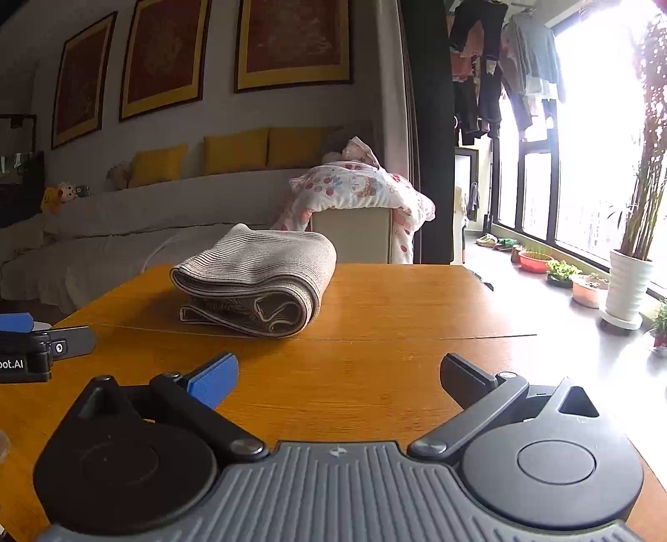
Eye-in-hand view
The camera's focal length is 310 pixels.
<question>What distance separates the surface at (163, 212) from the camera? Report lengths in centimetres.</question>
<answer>Roughly 155.4cm.</answer>
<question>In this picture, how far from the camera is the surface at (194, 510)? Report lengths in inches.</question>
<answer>1.3in from the camera.</answer>
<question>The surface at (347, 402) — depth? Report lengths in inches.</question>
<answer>Maybe 8.1in.</answer>
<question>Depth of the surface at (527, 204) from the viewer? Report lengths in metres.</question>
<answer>Approximately 2.926m.</answer>
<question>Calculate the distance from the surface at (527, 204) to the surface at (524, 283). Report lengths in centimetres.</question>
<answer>About 143.4cm apart.</answer>
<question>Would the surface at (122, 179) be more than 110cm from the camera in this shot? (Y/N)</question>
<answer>Y</answer>
